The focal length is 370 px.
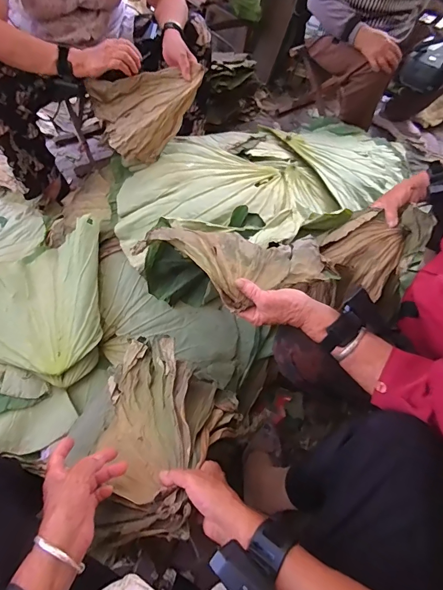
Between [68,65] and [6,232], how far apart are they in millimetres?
539

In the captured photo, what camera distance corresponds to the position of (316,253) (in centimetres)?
70.6

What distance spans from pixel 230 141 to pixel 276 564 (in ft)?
3.20

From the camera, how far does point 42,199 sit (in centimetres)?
115.5

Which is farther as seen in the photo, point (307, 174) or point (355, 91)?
point (355, 91)

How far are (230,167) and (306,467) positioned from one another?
69.9 centimetres

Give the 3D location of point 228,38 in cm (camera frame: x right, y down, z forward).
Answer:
(3.7, -133.7, 189.4)

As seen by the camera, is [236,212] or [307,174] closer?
[236,212]

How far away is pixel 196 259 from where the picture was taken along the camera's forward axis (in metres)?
0.57

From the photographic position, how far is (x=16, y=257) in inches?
40.27

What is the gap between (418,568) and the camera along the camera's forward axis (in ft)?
1.38

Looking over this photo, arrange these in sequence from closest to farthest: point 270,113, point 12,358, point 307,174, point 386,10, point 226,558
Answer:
point 226,558 → point 12,358 → point 307,174 → point 386,10 → point 270,113

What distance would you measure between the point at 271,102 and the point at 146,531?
1.79 m

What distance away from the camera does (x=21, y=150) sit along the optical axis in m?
1.00

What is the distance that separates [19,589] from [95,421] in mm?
332

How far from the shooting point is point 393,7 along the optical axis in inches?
49.99

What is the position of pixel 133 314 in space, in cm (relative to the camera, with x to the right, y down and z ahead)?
(-21.2, 4.4, 88.7)

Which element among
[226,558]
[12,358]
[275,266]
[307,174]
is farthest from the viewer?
[307,174]

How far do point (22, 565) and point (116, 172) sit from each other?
893mm

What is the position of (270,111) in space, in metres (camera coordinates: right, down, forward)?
(0.228, -0.860, 1.728)

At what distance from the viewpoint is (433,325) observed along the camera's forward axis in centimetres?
57.6

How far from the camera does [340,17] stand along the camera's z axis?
3.809 ft
